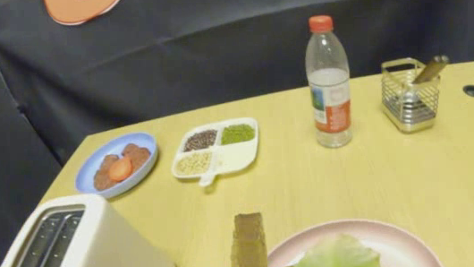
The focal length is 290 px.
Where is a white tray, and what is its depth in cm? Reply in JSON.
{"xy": [231, 158], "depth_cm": 49.8}
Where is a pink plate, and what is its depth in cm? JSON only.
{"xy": [410, 261], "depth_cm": 25.8}
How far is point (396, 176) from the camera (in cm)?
39.3
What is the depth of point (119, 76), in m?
0.752
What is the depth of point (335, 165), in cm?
44.5
